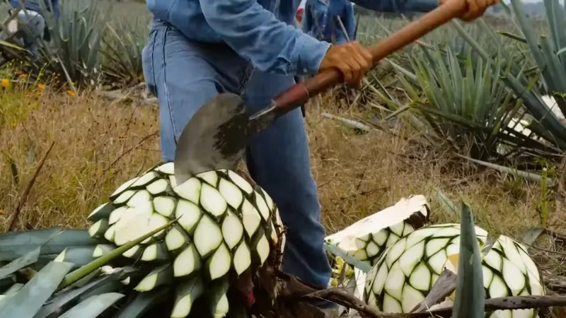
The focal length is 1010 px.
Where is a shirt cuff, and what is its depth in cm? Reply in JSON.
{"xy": [309, 54], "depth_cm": 281.2}
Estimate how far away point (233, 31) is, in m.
2.841
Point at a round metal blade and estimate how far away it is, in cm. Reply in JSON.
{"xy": [212, 138], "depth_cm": 257.8}
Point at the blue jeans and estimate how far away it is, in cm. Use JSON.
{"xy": [267, 148], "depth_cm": 321.3}
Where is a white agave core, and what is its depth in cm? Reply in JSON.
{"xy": [199, 227], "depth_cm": 236.0}
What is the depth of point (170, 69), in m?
3.104
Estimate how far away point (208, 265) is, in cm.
233.5
